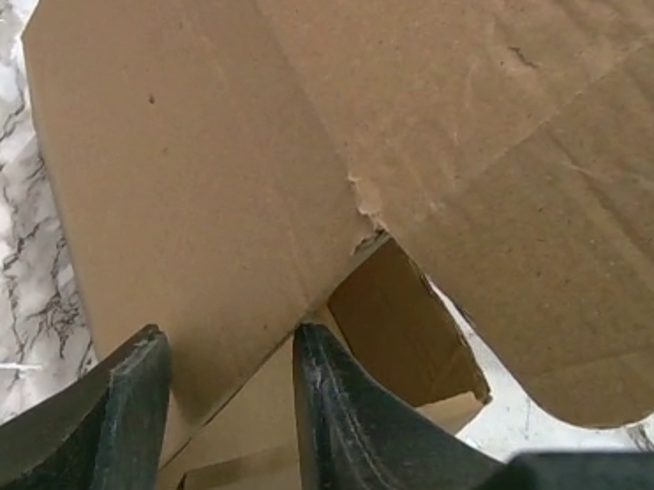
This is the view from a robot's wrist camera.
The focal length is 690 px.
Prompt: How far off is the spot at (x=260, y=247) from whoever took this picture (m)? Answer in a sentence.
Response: The z-distance from the camera to the spot at (x=260, y=247) is 0.136 meters.

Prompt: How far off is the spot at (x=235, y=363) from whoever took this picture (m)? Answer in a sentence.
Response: The z-distance from the camera to the spot at (x=235, y=363) is 0.140 meters.

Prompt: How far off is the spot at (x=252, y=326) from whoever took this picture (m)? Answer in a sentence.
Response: The z-distance from the camera to the spot at (x=252, y=326) is 0.136 meters.

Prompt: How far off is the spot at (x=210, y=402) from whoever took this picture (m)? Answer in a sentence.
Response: The z-distance from the camera to the spot at (x=210, y=402) is 0.146 meters.

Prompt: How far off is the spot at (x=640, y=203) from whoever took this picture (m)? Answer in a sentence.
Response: The z-distance from the camera to the spot at (x=640, y=203) is 0.098 meters.

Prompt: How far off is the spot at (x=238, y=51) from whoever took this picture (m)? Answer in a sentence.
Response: The z-distance from the camera to the spot at (x=238, y=51) is 0.145 meters.

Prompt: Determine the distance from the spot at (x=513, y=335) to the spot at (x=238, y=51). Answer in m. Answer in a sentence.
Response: The distance from the spot at (x=513, y=335) to the spot at (x=238, y=51) is 0.081 meters.

